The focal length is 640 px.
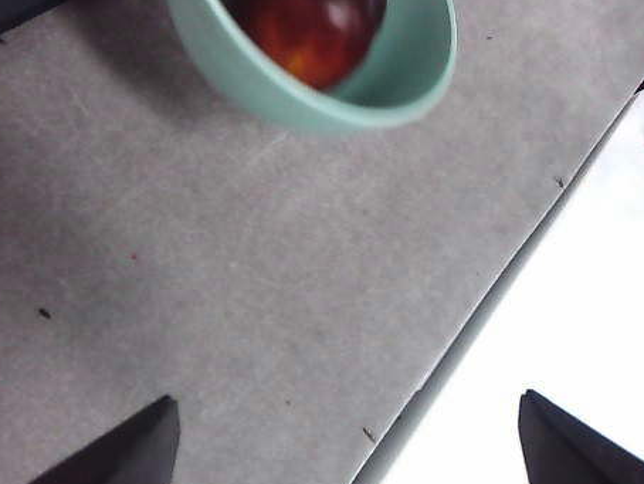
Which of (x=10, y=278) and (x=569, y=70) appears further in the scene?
(x=569, y=70)

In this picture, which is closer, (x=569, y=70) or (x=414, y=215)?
(x=414, y=215)

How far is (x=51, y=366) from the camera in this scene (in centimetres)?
26.7

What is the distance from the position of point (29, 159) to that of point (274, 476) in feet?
0.58

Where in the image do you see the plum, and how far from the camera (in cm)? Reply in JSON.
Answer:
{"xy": [312, 3], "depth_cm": 26.4}

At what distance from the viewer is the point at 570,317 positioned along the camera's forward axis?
1.300ft

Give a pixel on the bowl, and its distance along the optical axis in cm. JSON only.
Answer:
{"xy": [419, 50], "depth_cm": 29.9}

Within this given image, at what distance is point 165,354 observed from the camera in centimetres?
28.7

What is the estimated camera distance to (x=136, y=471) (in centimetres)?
10.1

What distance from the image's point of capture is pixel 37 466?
10.05 inches

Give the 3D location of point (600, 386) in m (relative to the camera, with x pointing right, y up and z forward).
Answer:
(0.173, -0.090, 0.392)

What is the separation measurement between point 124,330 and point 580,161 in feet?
1.06

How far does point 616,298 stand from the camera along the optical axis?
0.42 meters

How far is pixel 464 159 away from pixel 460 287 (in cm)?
8.2

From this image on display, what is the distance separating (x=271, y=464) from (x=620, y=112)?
372 millimetres

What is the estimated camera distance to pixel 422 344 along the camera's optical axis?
1.133 ft

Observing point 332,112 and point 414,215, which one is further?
point 414,215

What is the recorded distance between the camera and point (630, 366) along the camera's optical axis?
0.41m

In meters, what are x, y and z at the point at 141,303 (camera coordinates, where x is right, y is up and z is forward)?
(-0.080, -0.027, 0.288)
